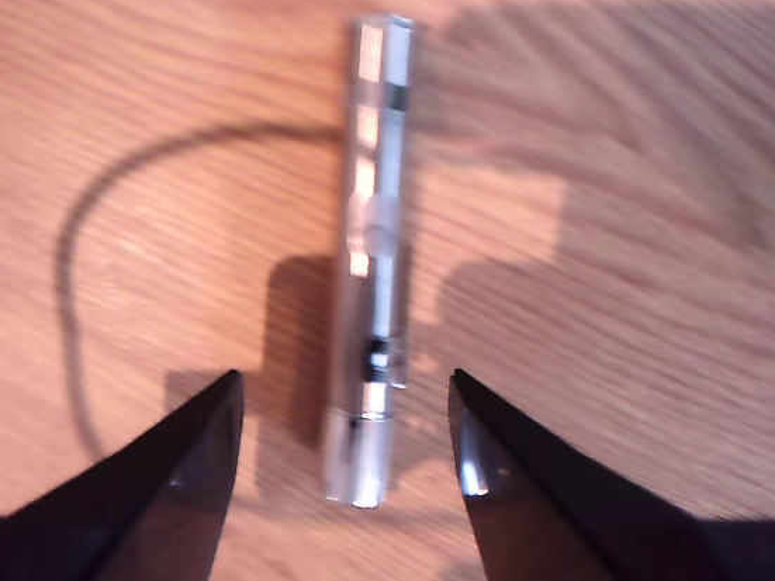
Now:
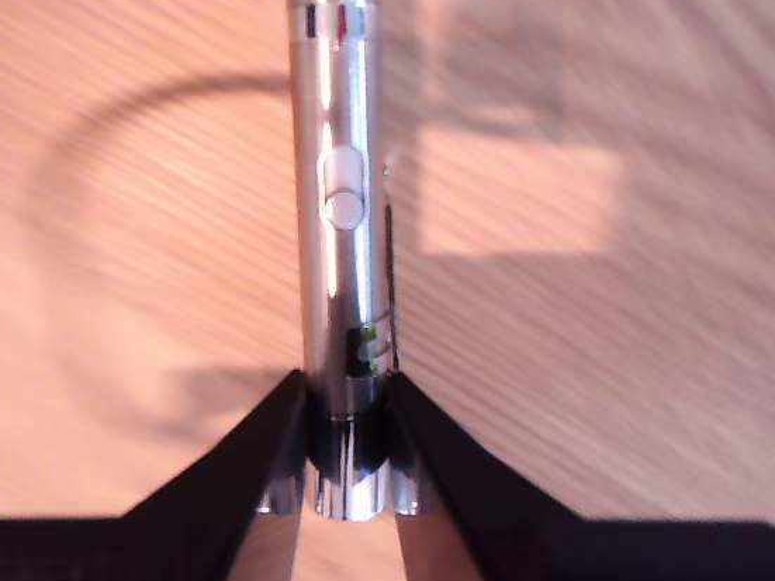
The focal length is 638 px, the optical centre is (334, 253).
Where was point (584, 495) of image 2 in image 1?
hidden
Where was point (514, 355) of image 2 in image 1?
[414, 337]
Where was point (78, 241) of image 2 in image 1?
out of view
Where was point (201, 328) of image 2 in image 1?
[124, 341]
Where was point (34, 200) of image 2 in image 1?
out of view
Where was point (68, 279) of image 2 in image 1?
out of view
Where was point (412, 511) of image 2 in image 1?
on the gripper
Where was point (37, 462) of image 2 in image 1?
out of view
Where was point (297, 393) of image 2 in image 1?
on the gripper
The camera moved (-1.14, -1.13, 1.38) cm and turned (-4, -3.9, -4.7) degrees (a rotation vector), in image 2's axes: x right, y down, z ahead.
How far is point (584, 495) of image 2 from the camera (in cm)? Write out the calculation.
In image 1: hidden, so can't triangulate
Depth by eye ≈ 15.3 cm
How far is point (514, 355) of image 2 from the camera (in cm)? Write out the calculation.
In image 1: (414, 337)
Lens distortion: small
Corrected for the turn = (414, 337) rotated by (4, 3.9, 4.7) degrees = (452, 301)
Parallax in x = 452 − 514 = -62 px
Pixels from centre = 452 − 334 = 118 px
Depth = (focal length × move right − pixels from centre × move ahead) / parallax = (638 × (-1.14) − 118 × 1.38) / (-62) = (-727.32 − 162.84) / (-62) = -890.16 / (-62) = 14.4 cm
